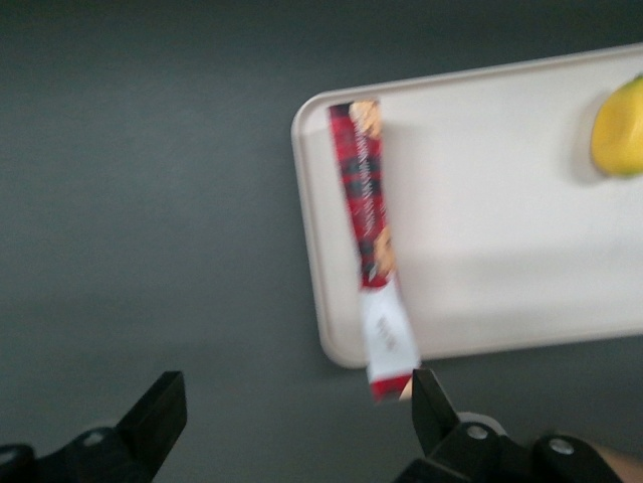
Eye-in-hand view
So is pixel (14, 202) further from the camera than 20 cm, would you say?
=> Yes
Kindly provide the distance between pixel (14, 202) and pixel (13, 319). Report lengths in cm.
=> 12.4 cm
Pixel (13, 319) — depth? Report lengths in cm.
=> 41.1 cm
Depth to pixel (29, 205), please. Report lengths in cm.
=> 39.5 cm
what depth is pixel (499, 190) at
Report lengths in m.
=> 0.375 m
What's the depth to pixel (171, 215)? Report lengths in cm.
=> 39.1 cm
